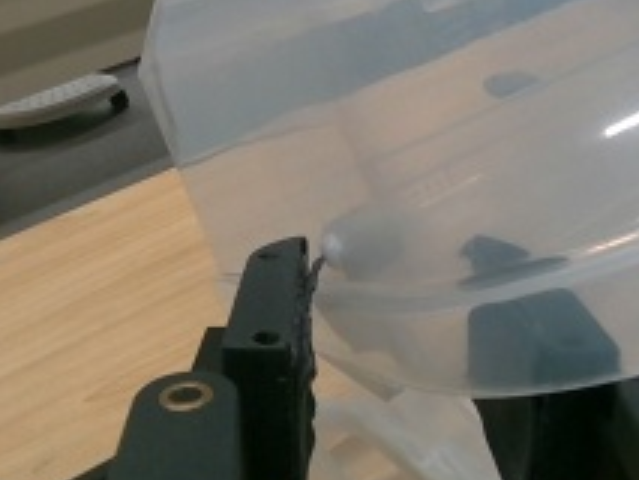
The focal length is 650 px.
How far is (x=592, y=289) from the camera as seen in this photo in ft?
0.251

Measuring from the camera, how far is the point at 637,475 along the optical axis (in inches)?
2.59

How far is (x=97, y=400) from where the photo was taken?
0.337m

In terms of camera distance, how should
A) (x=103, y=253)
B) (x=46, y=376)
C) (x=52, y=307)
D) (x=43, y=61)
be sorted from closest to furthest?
(x=46, y=376), (x=52, y=307), (x=103, y=253), (x=43, y=61)

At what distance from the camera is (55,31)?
1.303 meters

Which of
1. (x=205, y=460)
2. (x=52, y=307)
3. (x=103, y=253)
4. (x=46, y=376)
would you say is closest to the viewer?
(x=205, y=460)

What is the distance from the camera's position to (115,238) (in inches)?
17.47

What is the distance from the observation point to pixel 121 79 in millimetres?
2052

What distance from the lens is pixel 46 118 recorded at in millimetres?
1798

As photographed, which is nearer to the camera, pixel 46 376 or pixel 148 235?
pixel 46 376

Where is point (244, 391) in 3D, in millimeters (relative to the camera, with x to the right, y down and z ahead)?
(-9, 18, 78)

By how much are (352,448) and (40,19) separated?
1246 millimetres

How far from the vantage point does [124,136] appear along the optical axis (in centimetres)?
180.2

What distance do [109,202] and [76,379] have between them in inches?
6.57

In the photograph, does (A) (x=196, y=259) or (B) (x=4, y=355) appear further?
(A) (x=196, y=259)

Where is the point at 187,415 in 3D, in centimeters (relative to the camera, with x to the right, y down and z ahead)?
(-1.4, 1.9, 6.9)

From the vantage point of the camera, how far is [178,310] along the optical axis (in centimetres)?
38.1

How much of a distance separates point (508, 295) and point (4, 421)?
32.7 centimetres

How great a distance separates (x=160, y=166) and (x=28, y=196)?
33.6cm

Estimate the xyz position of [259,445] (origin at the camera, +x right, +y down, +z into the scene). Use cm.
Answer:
(-0.7, 2.5, 7.8)

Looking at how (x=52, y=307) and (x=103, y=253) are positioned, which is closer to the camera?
(x=52, y=307)

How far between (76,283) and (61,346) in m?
0.054
